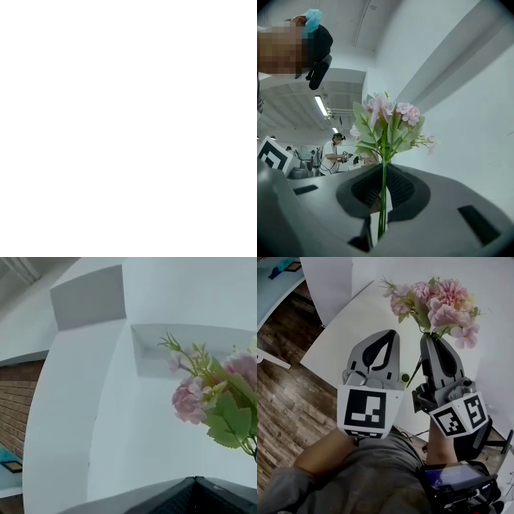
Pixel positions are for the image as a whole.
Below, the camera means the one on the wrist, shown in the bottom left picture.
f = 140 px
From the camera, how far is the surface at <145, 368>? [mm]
Around 645mm.
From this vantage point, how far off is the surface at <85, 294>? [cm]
Around 58.0cm.
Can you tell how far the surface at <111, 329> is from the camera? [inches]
Around 21.9in.
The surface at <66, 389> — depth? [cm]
Around 53.7cm.
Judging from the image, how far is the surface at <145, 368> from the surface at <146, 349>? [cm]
Around 9.8cm.
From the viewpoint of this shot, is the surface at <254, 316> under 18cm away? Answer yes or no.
No.
